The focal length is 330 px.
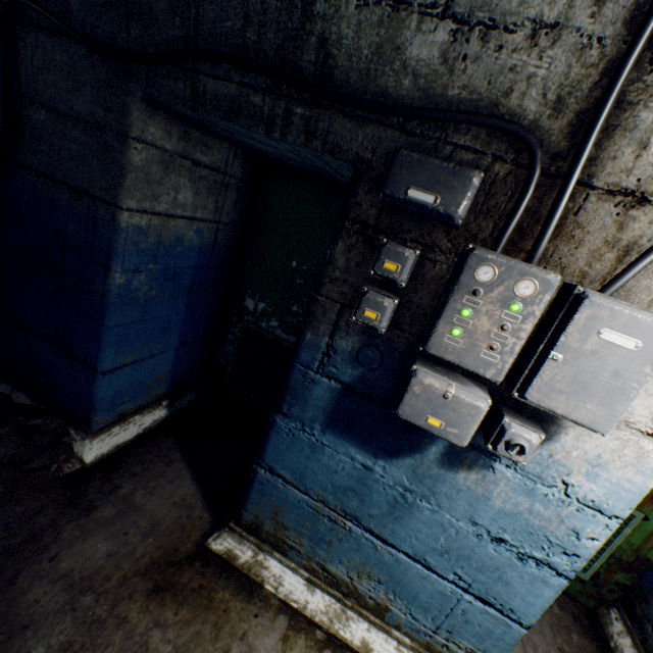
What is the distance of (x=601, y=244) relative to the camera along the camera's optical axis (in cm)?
105

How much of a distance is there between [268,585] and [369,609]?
0.54 m

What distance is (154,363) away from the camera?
2.36 metres

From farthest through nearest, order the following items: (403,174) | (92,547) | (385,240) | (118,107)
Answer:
(92,547), (118,107), (385,240), (403,174)

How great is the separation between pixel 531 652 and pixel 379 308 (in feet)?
7.71

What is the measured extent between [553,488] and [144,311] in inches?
90.2

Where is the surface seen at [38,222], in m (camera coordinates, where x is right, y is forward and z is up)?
(-1.66, 1.88, 0.60)

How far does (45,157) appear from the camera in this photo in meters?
1.76

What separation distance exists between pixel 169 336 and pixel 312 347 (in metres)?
1.42

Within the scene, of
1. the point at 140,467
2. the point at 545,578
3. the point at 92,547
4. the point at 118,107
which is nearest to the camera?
the point at 545,578

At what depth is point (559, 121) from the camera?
99 cm

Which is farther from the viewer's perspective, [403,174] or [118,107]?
[118,107]

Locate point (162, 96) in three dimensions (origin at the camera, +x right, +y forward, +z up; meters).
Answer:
(-0.73, 1.45, 1.02)

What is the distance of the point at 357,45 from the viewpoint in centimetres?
111

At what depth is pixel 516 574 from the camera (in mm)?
1369

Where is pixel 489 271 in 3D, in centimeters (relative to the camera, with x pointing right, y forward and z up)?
(51, 102, 17)

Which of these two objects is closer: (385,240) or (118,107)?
(385,240)

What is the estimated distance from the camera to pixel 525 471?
127cm

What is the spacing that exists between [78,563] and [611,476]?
7.72 ft

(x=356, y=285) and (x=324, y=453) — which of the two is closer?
(x=356, y=285)

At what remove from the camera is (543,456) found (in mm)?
1239

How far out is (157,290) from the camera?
6.86ft

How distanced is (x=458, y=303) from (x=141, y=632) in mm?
1931
